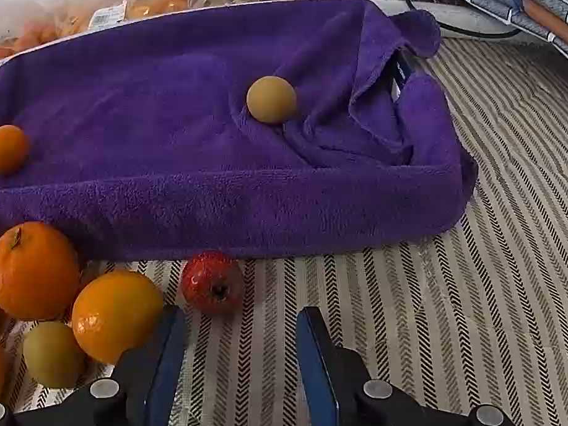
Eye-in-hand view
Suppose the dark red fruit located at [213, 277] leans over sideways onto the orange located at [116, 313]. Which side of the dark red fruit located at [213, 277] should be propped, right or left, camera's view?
Left.
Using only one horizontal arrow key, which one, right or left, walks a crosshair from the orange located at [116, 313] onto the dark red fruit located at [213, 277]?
Right.
